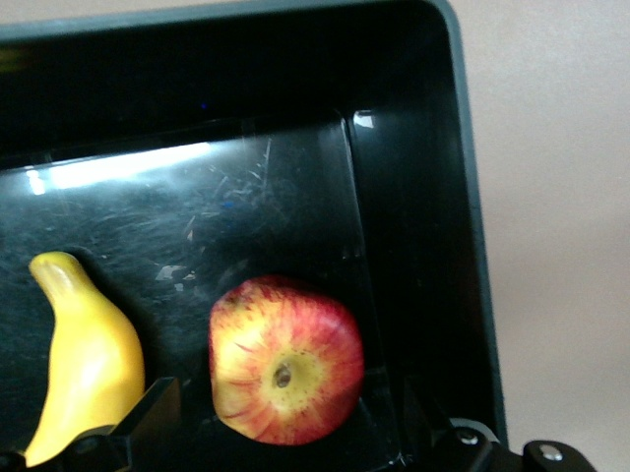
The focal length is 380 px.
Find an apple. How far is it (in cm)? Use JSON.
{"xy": [285, 341], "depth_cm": 15.3}
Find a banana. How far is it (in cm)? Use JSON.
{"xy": [94, 363], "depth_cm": 16.5}
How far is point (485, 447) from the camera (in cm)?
9.9
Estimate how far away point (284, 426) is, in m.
0.154
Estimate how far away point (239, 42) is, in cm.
10.9
